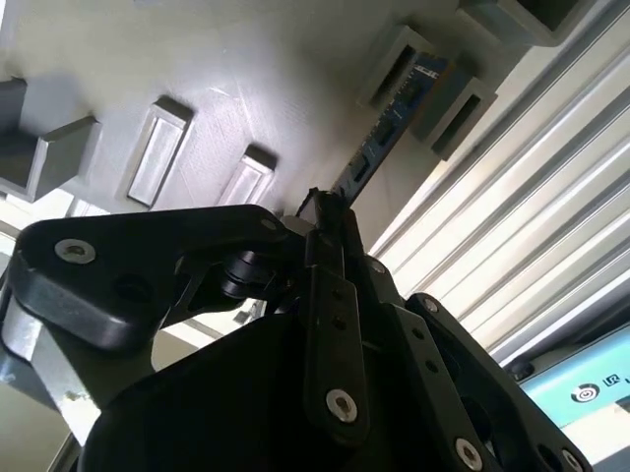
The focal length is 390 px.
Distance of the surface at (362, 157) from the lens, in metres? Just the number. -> 0.150
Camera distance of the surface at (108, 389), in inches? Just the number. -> 2.5
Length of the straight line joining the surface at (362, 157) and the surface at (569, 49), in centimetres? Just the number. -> 12.3
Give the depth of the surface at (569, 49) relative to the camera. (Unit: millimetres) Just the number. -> 184
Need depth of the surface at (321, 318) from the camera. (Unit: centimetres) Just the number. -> 8.1
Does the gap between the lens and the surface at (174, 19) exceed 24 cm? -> No.
